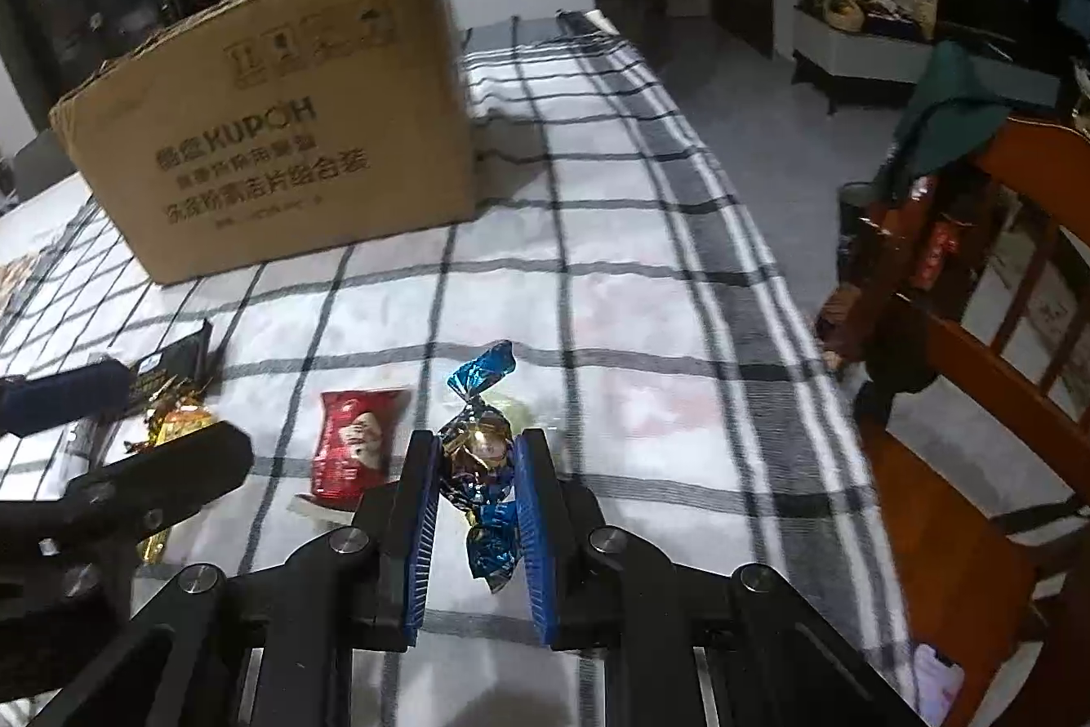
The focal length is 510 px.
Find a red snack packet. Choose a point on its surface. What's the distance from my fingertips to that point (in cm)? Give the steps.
Where the fingertips would meet: at (480, 448), depth ≈ 12.9 cm
Red snack packet: at (353, 448), depth ≈ 16.6 cm
Forward = object depth - fingertip depth = 16.6 - 12.9 = 3.7 cm
Right of the fingertips ≈ -4.4 cm
Down from the fingertips ≈ 1.1 cm
Distance = √(forward² + right² + down²) = √(3.7² + (-4.4)² + 1.1²) = 5.9 cm
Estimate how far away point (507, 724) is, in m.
0.11
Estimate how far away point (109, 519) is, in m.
0.07
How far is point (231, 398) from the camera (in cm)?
22.0
